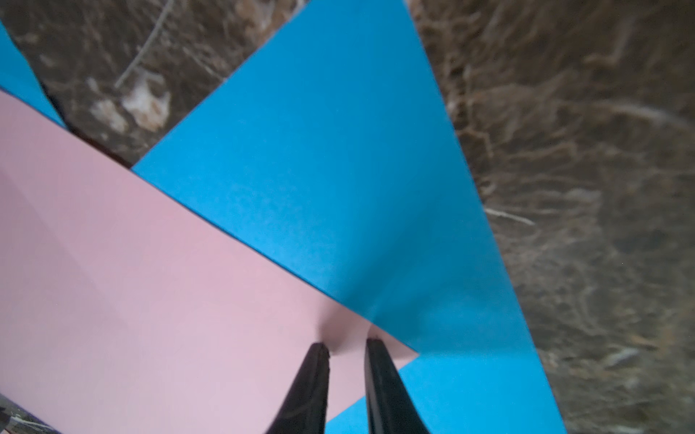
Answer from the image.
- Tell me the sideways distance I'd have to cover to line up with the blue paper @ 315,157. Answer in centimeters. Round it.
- 1 cm to the left
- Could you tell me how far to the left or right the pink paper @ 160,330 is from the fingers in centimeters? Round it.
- 8 cm to the left
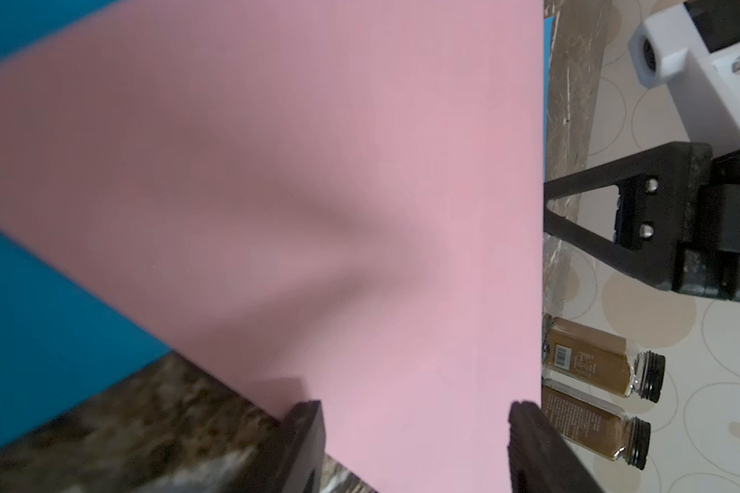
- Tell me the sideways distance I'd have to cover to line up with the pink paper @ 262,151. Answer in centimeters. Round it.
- 3 cm to the left
